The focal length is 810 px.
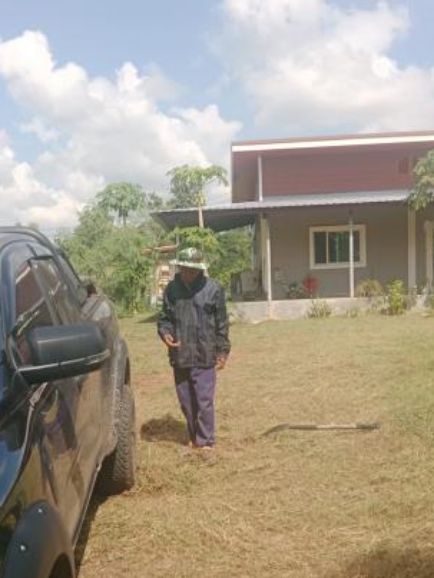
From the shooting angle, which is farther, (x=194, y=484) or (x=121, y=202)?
(x=121, y=202)

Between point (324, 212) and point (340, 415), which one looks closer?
point (340, 415)

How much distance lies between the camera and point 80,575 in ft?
13.6

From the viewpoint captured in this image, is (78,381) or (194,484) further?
(194,484)

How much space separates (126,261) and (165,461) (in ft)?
60.7

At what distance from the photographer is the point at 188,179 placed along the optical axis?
30814mm

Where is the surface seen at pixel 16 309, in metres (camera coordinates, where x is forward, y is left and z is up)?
(2.96, 0.74, -0.08)

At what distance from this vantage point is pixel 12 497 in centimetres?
201

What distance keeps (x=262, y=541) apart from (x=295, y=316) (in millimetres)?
16492

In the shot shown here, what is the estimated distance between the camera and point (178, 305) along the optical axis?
21.1ft

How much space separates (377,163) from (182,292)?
19.4 m

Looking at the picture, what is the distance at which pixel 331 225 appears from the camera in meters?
23.3

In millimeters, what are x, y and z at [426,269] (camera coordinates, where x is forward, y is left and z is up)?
(22995, -5877, 526)

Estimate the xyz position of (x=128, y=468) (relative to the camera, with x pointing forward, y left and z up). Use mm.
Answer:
(5333, 597, -1207)

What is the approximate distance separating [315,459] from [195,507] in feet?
4.58

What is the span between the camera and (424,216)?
22.9 metres

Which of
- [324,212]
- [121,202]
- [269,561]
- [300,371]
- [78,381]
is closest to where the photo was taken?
[78,381]

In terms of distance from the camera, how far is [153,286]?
79.5 feet

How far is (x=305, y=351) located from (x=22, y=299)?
1050 cm

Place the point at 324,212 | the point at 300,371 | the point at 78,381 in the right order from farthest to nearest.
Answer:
the point at 324,212 > the point at 300,371 > the point at 78,381

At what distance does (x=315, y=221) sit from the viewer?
23.3m

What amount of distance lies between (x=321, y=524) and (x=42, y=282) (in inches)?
87.7

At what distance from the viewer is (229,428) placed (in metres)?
7.48
